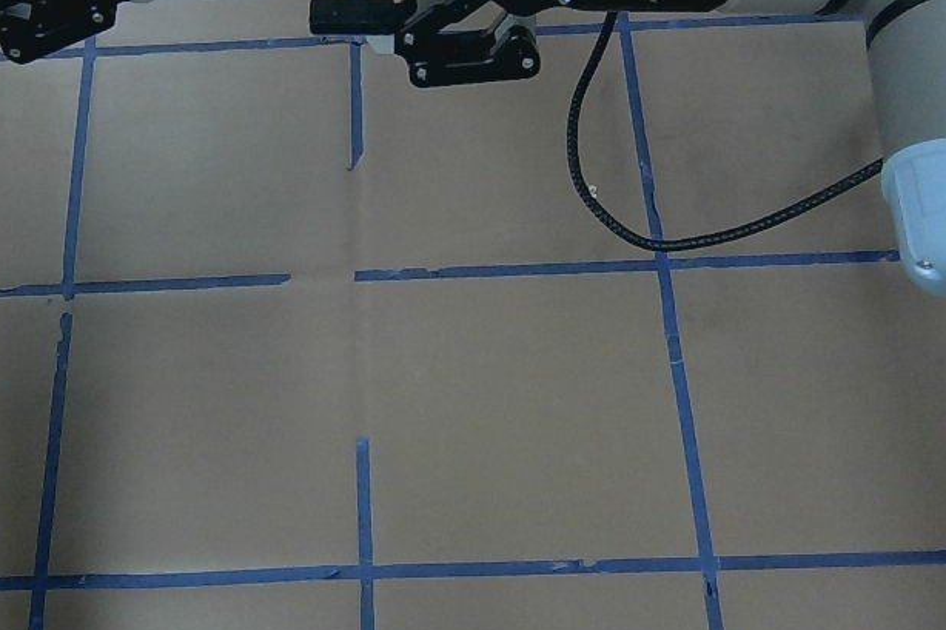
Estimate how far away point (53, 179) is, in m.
0.940
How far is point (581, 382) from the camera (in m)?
0.834
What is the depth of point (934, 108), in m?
0.396
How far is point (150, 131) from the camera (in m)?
0.951
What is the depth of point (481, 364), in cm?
84.8
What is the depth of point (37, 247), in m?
0.911
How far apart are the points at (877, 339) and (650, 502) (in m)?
0.226
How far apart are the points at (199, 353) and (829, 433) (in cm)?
48.7
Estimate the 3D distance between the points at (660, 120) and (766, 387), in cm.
25.1
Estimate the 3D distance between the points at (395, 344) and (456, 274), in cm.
7.8
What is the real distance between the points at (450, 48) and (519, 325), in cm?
39.5
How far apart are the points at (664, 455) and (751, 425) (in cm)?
7.3
